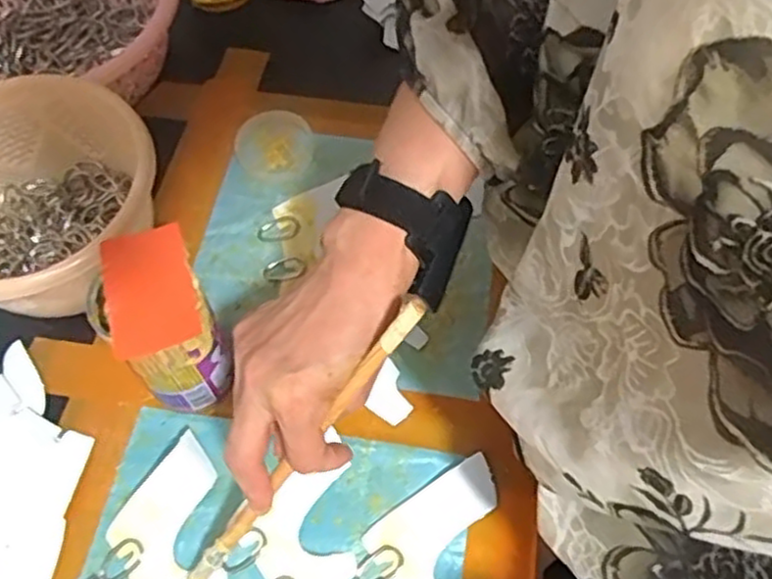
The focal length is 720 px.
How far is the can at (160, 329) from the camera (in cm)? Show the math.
Edges: (123, 235), (193, 412)
True size ≈ 12.5 cm
Apparent size = √((193 − 123)² + (412 − 235)²) = 190 px
Depth = focal length × true size / apparent size = 720 × 12.5 / 190 = 47.4 cm
